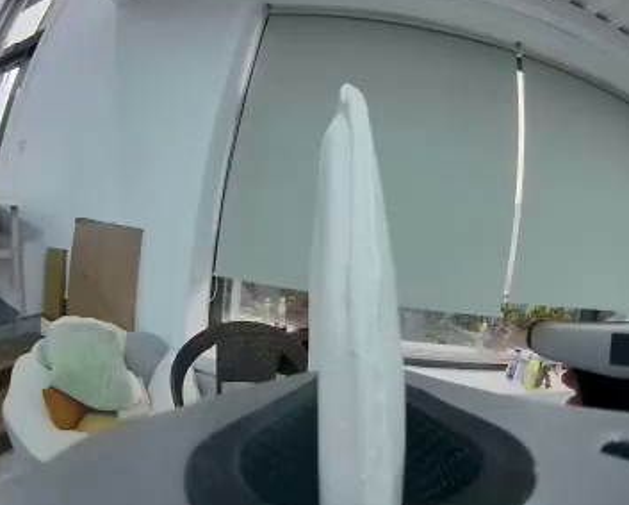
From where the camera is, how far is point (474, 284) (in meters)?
1.367

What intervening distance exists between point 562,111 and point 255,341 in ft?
7.684

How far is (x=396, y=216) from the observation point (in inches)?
55.97

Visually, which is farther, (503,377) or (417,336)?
(417,336)

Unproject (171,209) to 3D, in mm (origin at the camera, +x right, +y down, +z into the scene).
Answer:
(-778, -226, 1399)

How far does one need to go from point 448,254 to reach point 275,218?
3.274 feet

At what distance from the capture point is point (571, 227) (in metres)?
1.257

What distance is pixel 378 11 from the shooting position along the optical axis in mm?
1352

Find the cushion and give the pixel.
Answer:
(360, 323)

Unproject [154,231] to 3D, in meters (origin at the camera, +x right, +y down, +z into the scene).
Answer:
(-0.897, -0.114, 1.422)

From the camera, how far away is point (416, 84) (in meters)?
1.375

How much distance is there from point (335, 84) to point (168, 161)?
3.475ft

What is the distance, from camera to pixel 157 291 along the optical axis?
143.1cm

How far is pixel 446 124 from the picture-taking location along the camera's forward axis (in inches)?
53.47

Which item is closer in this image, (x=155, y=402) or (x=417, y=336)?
(x=155, y=402)

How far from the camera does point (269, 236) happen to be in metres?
1.534

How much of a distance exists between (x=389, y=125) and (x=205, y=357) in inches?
65.08

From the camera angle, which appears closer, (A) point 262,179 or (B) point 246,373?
(B) point 246,373
